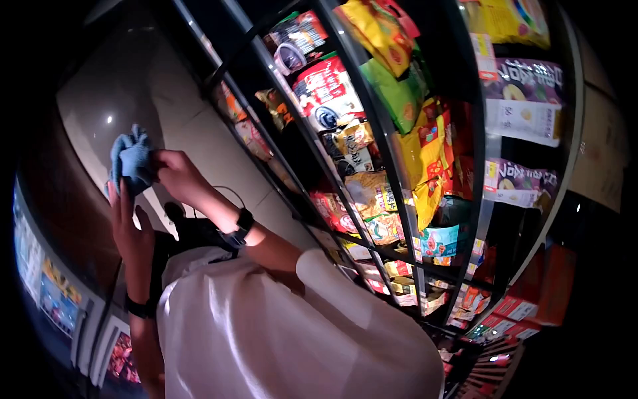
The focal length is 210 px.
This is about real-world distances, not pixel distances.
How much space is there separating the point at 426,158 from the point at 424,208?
23.1 cm

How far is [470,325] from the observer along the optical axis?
1.177 m

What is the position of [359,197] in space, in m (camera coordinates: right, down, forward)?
(0.146, -0.073, 0.883)

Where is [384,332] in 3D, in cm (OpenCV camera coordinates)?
(6.7, 13.3, 19.6)

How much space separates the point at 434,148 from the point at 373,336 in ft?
1.916

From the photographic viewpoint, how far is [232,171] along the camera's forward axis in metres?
1.102

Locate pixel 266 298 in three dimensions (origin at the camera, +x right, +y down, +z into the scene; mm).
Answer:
(-79, 113, 250)

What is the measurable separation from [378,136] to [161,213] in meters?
1.225

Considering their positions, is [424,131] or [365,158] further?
[365,158]

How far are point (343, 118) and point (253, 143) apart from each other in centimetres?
65.1

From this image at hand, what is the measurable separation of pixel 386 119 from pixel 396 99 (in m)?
0.063

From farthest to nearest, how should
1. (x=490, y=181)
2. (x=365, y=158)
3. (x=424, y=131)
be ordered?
(x=365, y=158) → (x=424, y=131) → (x=490, y=181)

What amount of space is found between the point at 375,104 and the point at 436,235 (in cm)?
62.6

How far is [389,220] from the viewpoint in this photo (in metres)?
0.997

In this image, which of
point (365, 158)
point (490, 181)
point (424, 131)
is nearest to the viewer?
point (490, 181)

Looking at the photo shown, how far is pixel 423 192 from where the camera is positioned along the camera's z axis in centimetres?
70.2

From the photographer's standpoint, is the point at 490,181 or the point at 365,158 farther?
the point at 365,158

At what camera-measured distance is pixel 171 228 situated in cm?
92.3

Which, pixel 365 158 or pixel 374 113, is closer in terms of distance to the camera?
pixel 374 113

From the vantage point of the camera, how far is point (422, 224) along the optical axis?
79.4cm

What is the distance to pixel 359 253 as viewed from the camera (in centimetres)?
160.1

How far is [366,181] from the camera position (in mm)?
818

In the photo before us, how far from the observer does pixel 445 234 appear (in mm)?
786
